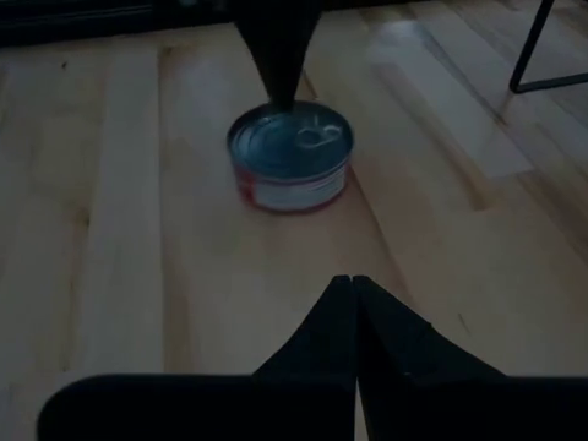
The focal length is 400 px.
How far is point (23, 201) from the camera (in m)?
0.273
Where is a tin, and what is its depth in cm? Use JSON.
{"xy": [289, 147], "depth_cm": 25.9}
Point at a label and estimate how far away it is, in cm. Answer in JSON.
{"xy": [287, 197], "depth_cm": 25.6}
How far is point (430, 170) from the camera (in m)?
0.294
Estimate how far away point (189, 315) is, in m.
0.218
